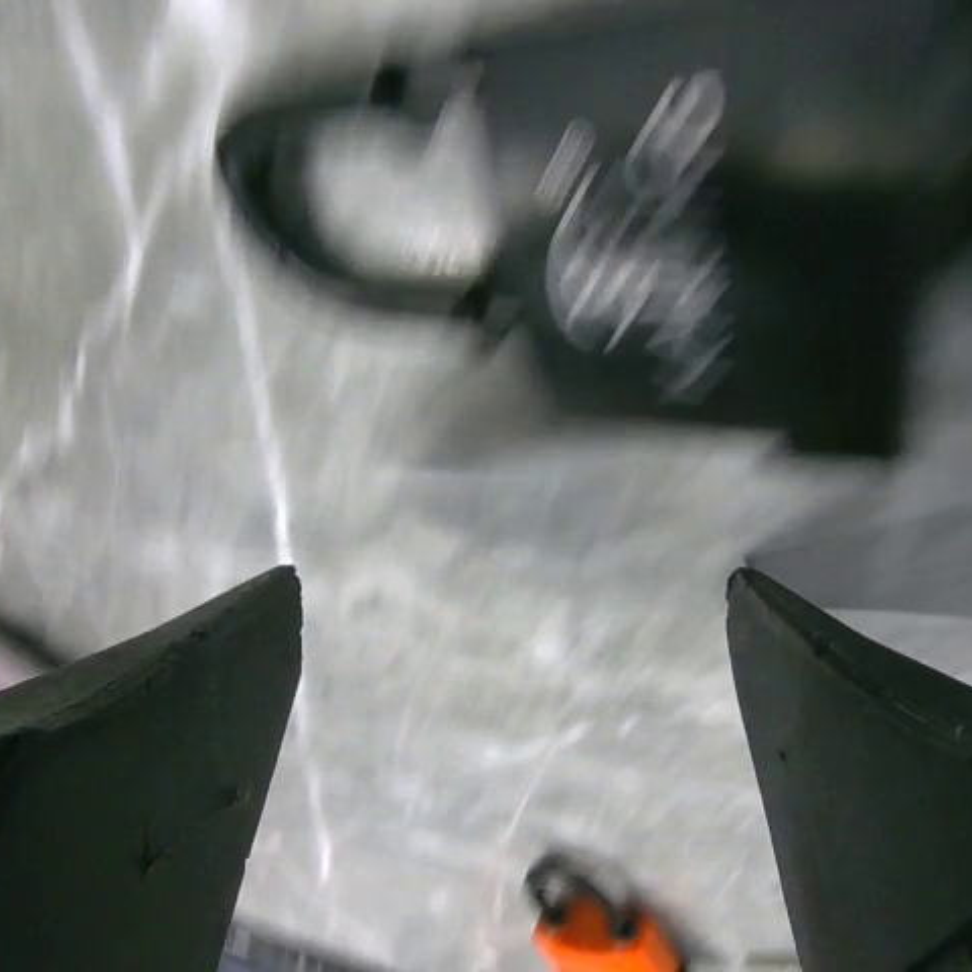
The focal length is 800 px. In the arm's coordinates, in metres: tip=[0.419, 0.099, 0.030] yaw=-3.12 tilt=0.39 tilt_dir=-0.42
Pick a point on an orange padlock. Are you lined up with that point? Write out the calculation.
Orange padlock: pixel (594, 926)
Going straight down, the gripper lands at: (543, 529)
Offset right in the picture ~ 0.018 m
Offset up in the picture ~ -0.166 m
Picture right, in the arm's axes = (cos(yaw), sin(yaw)) = (cos(-3.12), sin(-3.12)) = (-1.000, -0.022)
Picture up, in the arm's axes = (-sin(yaw), cos(yaw)) = (0.022, -1.000)
Move = offset right * picture right + offset up * picture up = 0.018 * (-1.000, -0.022) + (-0.166) * (0.022, -1.000) = (-0.022, 0.166) m
Target = tip + move = (0.419, 0.099) + (-0.022, 0.166) = (0.397, 0.265) m
Length of the move = sqrt((-0.022)**2 + 0.166**2) = 0.167 m
Lined up (within 0.02 m)? 0.167 >= 0.02, so no
